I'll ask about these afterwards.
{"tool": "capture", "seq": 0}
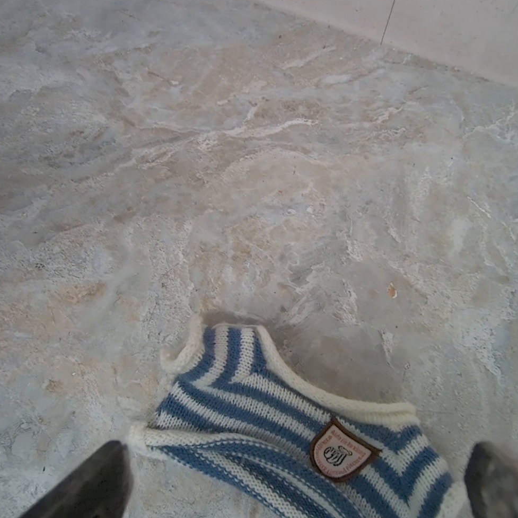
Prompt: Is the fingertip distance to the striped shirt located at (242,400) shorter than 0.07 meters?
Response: Nope

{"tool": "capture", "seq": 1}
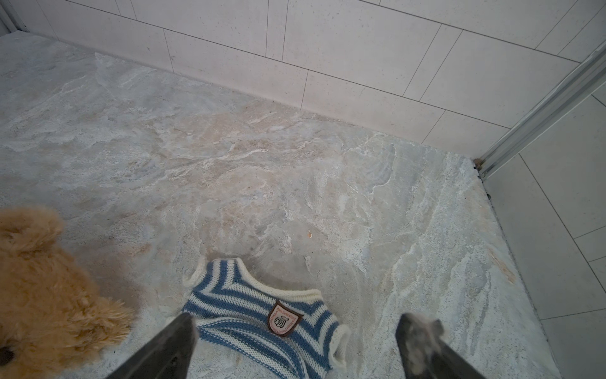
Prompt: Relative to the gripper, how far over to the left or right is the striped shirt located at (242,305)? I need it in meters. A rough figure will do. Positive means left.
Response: 0.05

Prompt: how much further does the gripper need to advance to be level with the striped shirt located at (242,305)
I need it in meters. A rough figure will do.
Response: 0.11

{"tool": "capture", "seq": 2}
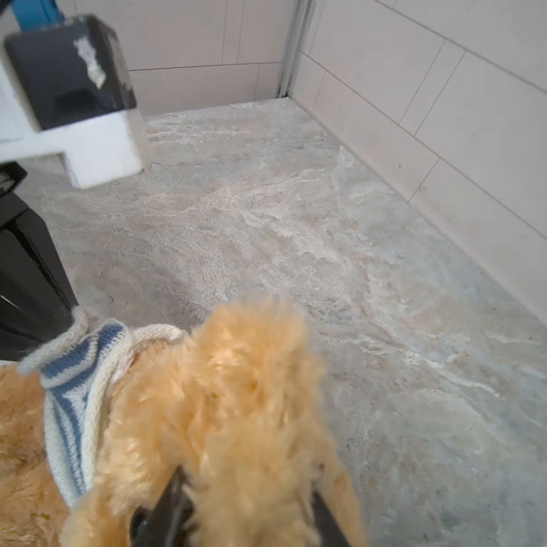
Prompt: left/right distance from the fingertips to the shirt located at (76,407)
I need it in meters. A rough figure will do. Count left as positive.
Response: 0.08

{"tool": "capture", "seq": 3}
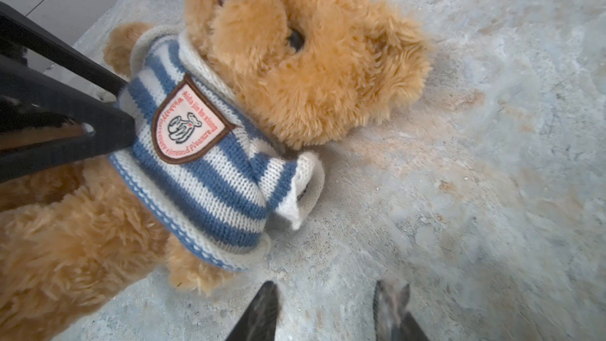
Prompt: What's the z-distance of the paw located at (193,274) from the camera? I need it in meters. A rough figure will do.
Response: 0.12

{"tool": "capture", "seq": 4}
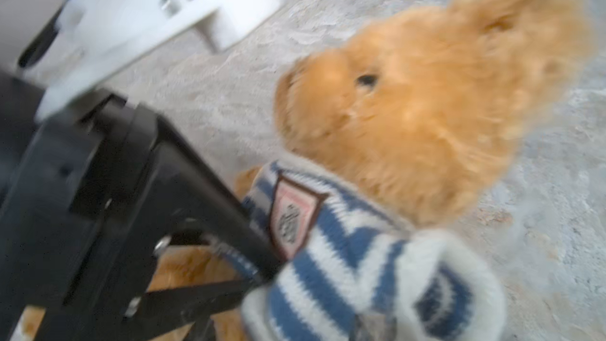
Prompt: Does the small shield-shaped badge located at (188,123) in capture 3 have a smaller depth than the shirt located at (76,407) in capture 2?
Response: Yep

